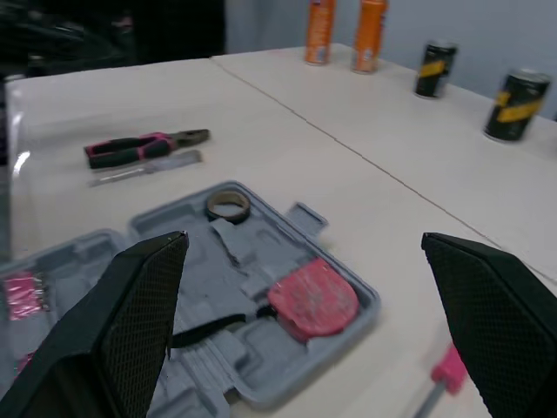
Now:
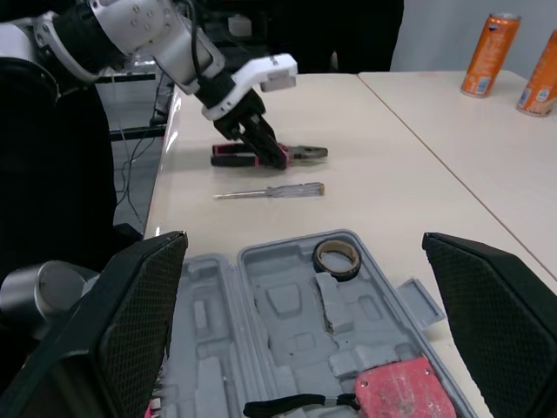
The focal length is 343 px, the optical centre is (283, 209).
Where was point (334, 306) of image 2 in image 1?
[235, 243]
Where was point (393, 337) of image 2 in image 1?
[292, 254]
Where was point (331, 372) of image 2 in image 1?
[245, 296]
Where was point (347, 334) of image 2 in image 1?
[252, 264]
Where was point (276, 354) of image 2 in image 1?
[191, 297]
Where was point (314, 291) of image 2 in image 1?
[213, 238]
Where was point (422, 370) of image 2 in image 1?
[321, 268]
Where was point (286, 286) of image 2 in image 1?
hidden
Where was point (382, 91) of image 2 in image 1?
[238, 69]
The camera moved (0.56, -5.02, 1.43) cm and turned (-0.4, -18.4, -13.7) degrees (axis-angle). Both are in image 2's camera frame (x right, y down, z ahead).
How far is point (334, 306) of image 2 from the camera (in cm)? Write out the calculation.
Same point in image 1: (235, 243)
Lens distortion: small
Corrected for the turn = (235, 243) rotated by (0.4, 18.4, 13.7) degrees = (339, 242)
Disparity in y = 242 - 306 = -64 px
Pixels from centre = 242 - 209 = 33 px
Depth = (focal length * move down - pixels from centre * move ahead) / disparity = (343 * (-5.02) - 33 * 1.43) / (-64) = (-1721.86 - 47.19) / (-64) = -1769.05 / (-64) = 27.6 cm
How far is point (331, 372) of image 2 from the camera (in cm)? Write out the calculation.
Same point in image 1: (245, 296)
Lens distortion: small
Corrected for the turn = (245, 296) rotated by (0.4, 18.4, 13.7) degrees = (336, 296)
Disparity in y = 296 - 372 = -76 px
Pixels from centre = 296 - 209 = 87 px
Depth = (focal length * move down - pixels from centre * move ahead) / disparity = (343 * (-5.02) - 87 * 1.43) / (-76) = (-1721.86 - 124.41) / (-76) = -1846.27 / (-76) = 24.3 cm
